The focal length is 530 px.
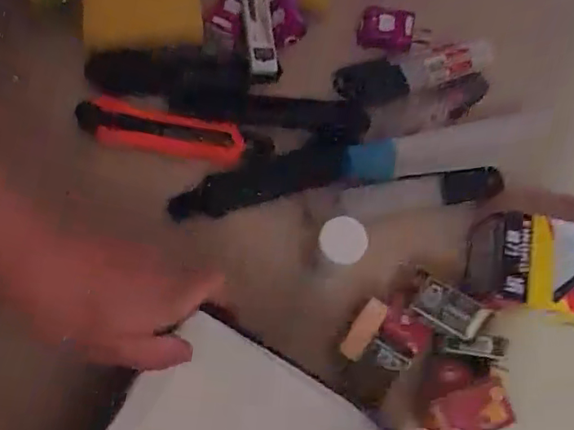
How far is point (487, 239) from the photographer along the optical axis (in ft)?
1.312

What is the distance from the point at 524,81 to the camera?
15.79 inches

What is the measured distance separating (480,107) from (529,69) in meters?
0.049

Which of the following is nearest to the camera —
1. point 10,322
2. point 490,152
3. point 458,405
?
point 10,322

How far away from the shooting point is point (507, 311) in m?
0.391

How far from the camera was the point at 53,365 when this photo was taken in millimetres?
317

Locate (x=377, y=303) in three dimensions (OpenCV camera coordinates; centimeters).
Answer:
(6.6, 6.5, 39.7)

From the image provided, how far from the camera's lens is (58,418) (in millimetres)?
324

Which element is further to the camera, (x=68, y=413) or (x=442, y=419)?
(x=442, y=419)

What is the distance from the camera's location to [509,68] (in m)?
0.388

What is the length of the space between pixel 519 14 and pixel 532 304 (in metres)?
0.195

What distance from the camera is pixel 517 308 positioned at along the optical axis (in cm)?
38.7

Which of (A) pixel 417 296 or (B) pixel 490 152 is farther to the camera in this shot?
(B) pixel 490 152

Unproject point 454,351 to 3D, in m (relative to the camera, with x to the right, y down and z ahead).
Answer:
(0.122, 0.100, 0.397)

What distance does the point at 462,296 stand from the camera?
0.392m

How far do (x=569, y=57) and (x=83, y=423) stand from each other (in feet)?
1.323

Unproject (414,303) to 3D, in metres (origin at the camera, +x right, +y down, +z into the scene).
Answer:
(0.094, 0.065, 0.399)

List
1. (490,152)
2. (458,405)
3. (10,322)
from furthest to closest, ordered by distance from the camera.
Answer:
(490,152) > (458,405) > (10,322)

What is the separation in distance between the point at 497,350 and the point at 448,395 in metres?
0.054

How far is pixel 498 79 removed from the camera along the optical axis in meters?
0.399

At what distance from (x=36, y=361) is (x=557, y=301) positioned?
347mm

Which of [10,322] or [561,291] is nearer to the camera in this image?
[10,322]

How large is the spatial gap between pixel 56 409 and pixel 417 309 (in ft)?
0.838
